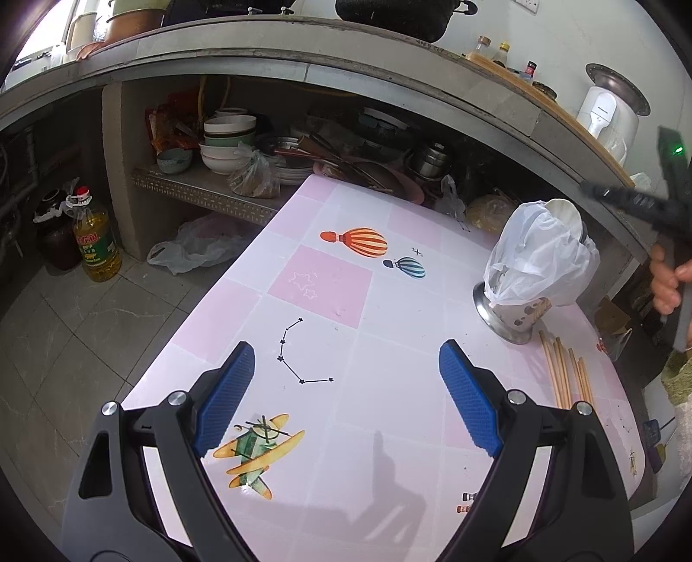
The bag-lined steel holder at (513, 314) is it farther from camera than point (384, 174)? Write 1 for yes and 0 for no.
=> 0
Given 50 cm, is point (463, 148) nearer the camera than that? Write 1 for yes and 0 for no.
=> 0
Camera distance of point (378, 317) (cm)? Use a full sentence.
=> The range from the camera to point (378, 317) is 27.8 cm.
Depth to point (290, 174), please. Measure in cm. Use a full sentence.
=> Along the camera's viewing axis, point (290, 174) is 61.3 cm out.
For this image, determine the depth of point (341, 225). Measure in cm. Use a full sentence.
=> From the lens, point (341, 225) is about 37.8 cm away.
Say which is nearer to the lens: point (380, 210) or point (540, 196). Use a full sentence.
=> Of point (380, 210) and point (540, 196), the shallower in depth is point (380, 210).
